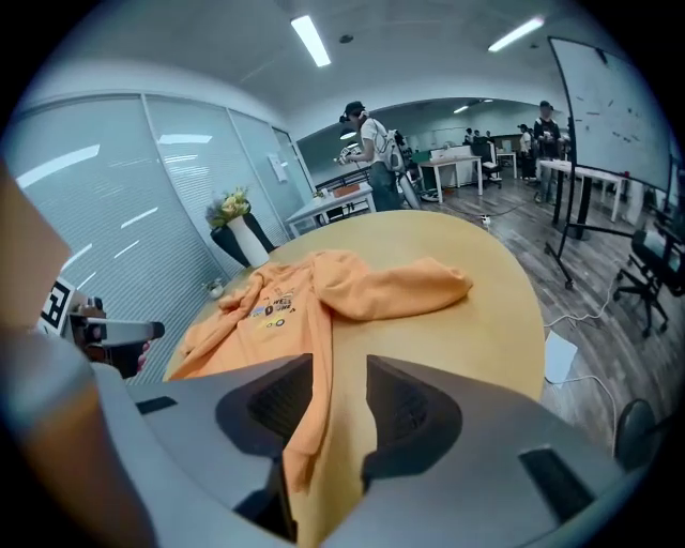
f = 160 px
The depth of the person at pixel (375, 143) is 1262 millimetres.
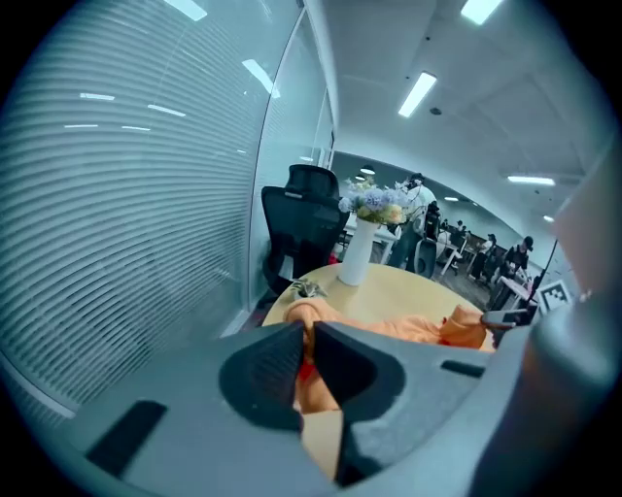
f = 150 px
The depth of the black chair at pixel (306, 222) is 754 millimetres.
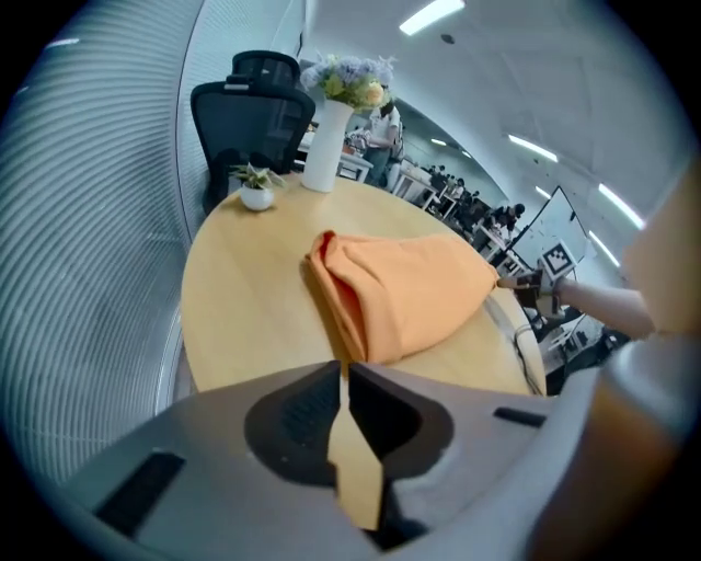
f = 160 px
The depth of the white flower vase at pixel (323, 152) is 363 millimetres.
